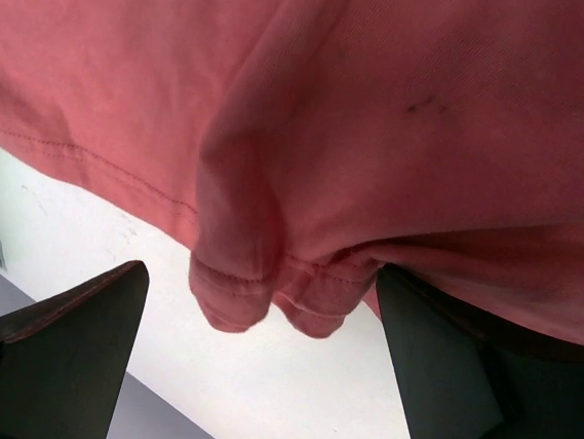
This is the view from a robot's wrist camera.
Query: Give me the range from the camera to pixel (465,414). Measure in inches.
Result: About 3 in from the camera.
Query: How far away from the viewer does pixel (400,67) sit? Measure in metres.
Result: It's about 0.09 m away.
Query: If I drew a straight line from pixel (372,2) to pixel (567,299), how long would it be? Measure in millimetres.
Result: My estimate is 89 mm.
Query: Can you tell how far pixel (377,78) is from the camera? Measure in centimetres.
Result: Pixel (377,78) sits about 9 cm away.
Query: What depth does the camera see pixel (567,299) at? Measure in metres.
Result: 0.11 m from the camera.
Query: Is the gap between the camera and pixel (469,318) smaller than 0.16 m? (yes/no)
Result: yes
